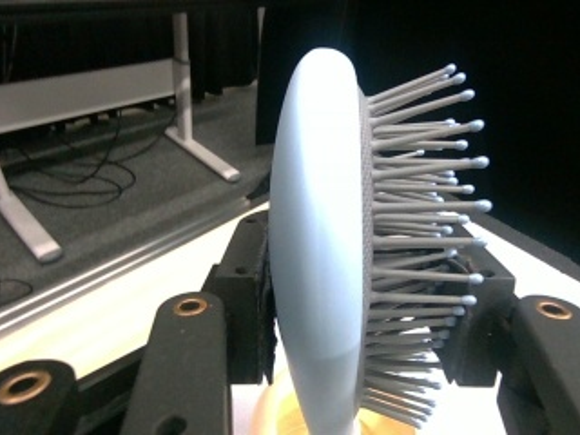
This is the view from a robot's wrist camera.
<question>closer one? the point at 408,321 / the point at 539,339</question>
<answer>the point at 539,339</answer>
<question>What distance separates the point at 211,80 from the camera? (in centimeters) No need to be exact.</question>
<answer>215 centimeters</answer>
<question>Range to the point at 187,339? (in centimeters) No need to be exact.</question>
<answer>6 centimeters</answer>
<question>Estimate the distance between the camera and the point at 98,209. (in centimeters) No need to be exact.</question>
<answer>144 centimeters</answer>
<question>In terms of depth, which comes first from the camera: the point at 464,40 or the point at 167,86?</question>
<answer>the point at 464,40</answer>
